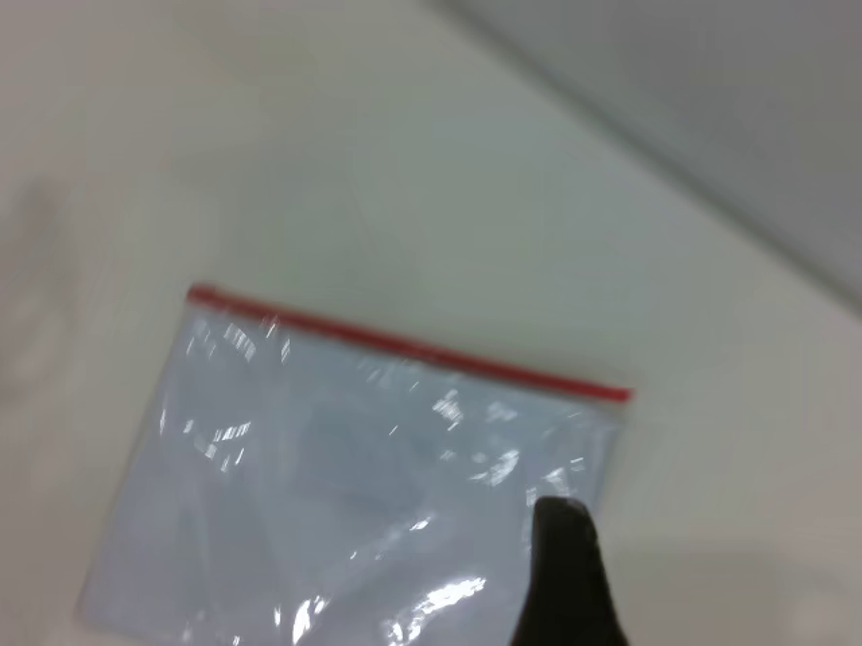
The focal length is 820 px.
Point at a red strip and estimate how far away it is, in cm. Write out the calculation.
Pixel: (202, 295)
Opposite edges: (189, 292), (628, 401)
Size in the image = √((628 - 189)² + (401 - 292)²) = 452 px
Physical size ≈ 32.3 cm
Distance from the camera = focal length × physical size / size in the image = 820 × 32.3 / 452 = 58.6 cm
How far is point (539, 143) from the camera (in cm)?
59.6
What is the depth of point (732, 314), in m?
0.544
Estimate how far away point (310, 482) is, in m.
0.556
